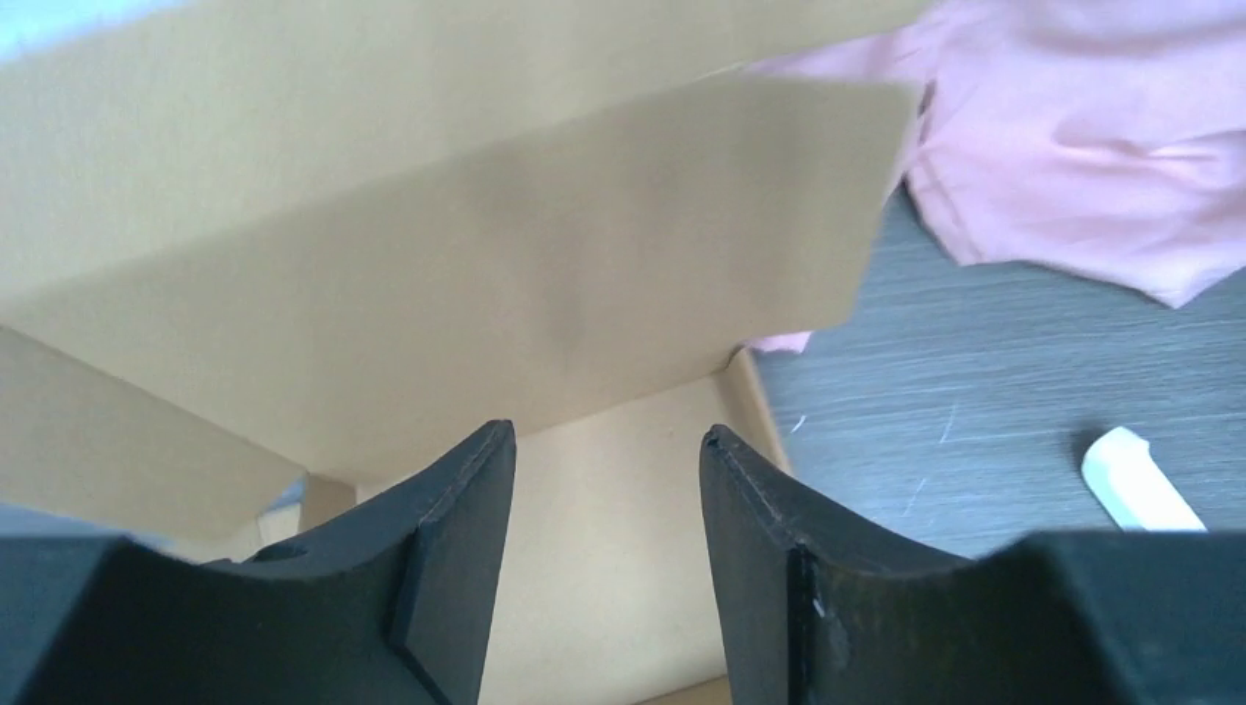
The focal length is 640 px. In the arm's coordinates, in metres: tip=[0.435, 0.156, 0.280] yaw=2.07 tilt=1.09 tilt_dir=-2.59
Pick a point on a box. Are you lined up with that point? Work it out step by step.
Box: at (391, 221)
Going straight down, the gripper lands at: (654, 477)
Offset right in the image ≈ -0.070 m
Offset up in the image ≈ 0.071 m
Image right, in the arm's axes = (cos(yaw), sin(yaw)) = (cos(2.07), sin(2.07)) = (-0.479, 0.878)
Image up, in the arm's axes = (-sin(yaw), cos(yaw)) = (-0.878, -0.479)
Move = offset right × image right + offset up × image up = -0.070 × (-0.479, 0.878) + 0.071 × (-0.878, -0.479) = (-0.029, -0.095) m
Target = tip + move = (0.435, 0.156) + (-0.029, -0.095) = (0.406, 0.061) m
Length of the move = √((-0.029)² + (-0.095)²) = 0.099 m
Lined up (within 0.02 m)? 0.099 ≥ 0.02, so no
